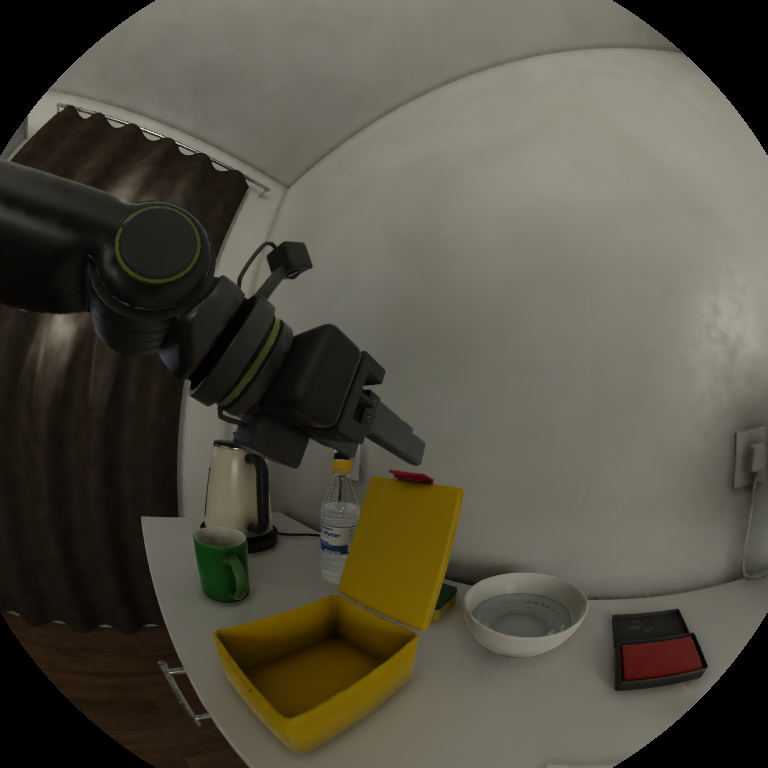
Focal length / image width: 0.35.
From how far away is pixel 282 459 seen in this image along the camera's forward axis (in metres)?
0.140

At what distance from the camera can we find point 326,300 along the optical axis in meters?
0.772

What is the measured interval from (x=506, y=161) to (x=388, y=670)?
0.906m

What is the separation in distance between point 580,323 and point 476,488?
32.0 centimetres

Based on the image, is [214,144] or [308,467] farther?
[214,144]

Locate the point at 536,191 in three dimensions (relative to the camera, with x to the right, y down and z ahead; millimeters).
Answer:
(327, -413, 408)

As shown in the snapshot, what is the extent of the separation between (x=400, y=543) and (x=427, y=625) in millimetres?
92

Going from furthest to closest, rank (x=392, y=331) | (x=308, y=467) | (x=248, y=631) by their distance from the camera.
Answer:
(x=308, y=467), (x=392, y=331), (x=248, y=631)

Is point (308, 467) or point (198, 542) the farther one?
point (308, 467)

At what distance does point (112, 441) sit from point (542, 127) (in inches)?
67.77

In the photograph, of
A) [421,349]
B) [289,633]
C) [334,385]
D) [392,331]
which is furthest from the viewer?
[392,331]

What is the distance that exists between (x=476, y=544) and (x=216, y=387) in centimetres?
44.9

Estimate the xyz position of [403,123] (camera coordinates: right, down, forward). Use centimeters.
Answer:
(8.5, -112.9, 77.6)

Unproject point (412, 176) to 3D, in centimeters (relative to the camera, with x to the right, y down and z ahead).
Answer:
(8.8, -63.9, 65.5)

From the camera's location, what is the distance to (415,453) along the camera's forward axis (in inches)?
7.80

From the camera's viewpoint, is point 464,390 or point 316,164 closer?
point 464,390

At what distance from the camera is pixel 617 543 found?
23.9 cm

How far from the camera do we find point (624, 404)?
0.925 ft

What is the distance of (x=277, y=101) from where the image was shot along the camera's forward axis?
0.749 metres

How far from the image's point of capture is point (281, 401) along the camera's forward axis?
0.115 metres

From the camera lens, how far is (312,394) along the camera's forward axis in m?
0.113

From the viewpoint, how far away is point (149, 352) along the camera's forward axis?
0.358ft

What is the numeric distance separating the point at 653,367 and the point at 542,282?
0.783 feet
